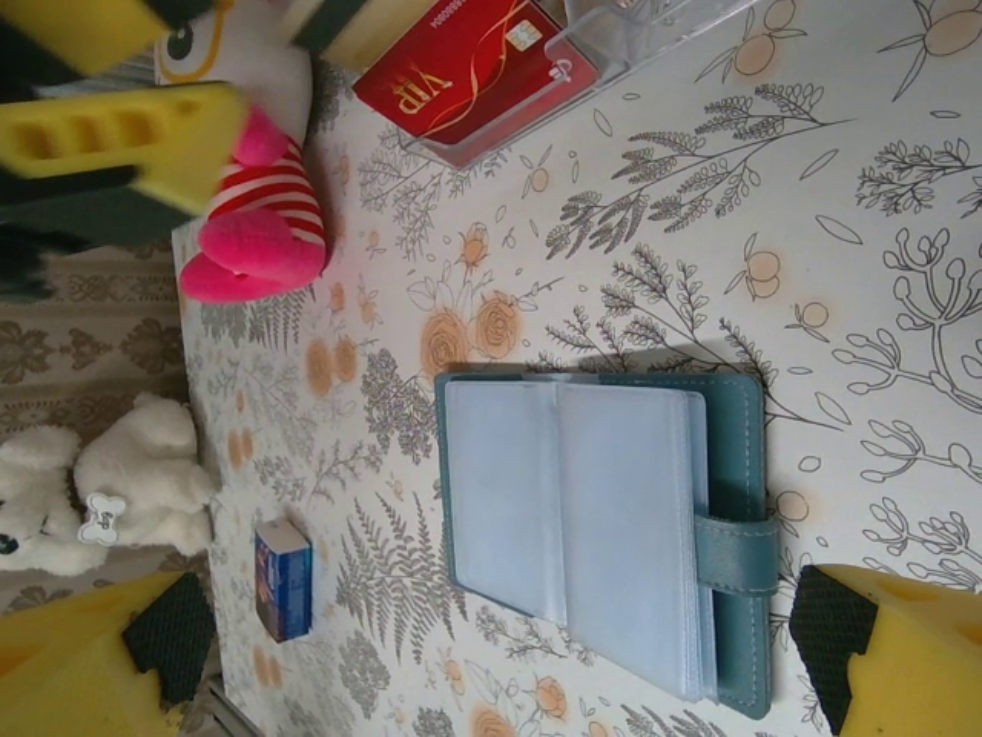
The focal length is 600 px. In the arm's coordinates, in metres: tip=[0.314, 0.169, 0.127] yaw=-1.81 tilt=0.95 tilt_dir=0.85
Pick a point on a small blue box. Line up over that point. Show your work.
Small blue box: pixel (284, 578)
Going straight down, the gripper lands at: (818, 478)
Offset right in the image: about -0.353 m
Offset up in the image: about -0.129 m
Image right, in the arm's axes = (cos(yaw), sin(yaw)) = (cos(-1.81), sin(-1.81)) = (-0.237, -0.972)
Image up, in the arm's axes = (-sin(yaw), cos(yaw)) = (0.972, -0.237)
Move = offset right * image right + offset up * image up = -0.353 * (-0.237, -0.972) + (-0.129) * (0.972, -0.237) = (-0.042, 0.374) m
Goal = tip + move = (0.314, 0.169) + (-0.042, 0.374) = (0.272, 0.543) m
Distance to move = sqrt((-0.042)^2 + 0.374^2) = 0.376 m
Lined up already (within 0.02 m)? 0.376 >= 0.02, so no
